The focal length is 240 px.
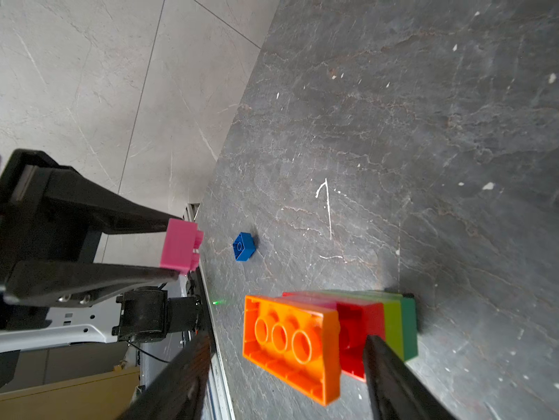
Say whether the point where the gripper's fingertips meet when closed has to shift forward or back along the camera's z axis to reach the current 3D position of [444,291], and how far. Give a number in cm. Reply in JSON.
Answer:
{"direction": "forward", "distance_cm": 7.3}

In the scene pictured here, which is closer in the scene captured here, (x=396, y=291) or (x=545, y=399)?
(x=545, y=399)

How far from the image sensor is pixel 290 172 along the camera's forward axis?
0.34 metres

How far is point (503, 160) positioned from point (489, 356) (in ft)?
0.39

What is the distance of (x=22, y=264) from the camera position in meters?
0.14

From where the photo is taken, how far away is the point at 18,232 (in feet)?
0.47

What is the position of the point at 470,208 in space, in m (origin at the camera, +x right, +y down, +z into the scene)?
(0.138, -0.001, 0.162)

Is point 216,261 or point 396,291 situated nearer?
point 396,291

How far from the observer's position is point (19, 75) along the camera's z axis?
44.3cm

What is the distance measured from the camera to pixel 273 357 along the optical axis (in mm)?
123

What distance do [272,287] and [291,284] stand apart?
0.138 ft

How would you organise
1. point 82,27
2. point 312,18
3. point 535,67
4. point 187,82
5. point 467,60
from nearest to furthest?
1. point 535,67
2. point 467,60
3. point 312,18
4. point 82,27
5. point 187,82

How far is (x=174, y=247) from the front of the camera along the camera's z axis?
169mm

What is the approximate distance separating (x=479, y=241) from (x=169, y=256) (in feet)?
0.70

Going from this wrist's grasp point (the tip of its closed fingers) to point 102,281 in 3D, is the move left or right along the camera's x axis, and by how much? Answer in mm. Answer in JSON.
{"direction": "left", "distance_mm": 117}

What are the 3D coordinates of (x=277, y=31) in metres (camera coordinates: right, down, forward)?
(-0.003, -0.310, 0.440)

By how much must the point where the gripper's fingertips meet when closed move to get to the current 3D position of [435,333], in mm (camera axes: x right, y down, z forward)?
(110, 35, 74)

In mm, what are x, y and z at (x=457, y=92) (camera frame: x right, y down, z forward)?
(141, -86, 180)

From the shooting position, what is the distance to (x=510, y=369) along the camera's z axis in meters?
0.14

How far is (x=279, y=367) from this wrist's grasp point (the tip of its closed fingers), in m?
0.03

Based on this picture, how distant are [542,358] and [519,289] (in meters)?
0.03

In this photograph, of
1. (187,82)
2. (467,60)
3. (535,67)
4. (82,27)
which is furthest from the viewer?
(187,82)

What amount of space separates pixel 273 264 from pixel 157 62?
1.543ft

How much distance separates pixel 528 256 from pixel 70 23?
68.2cm

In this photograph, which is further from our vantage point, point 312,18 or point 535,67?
point 312,18

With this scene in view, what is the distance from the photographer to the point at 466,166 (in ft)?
0.55

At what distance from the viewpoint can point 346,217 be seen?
24.9 cm
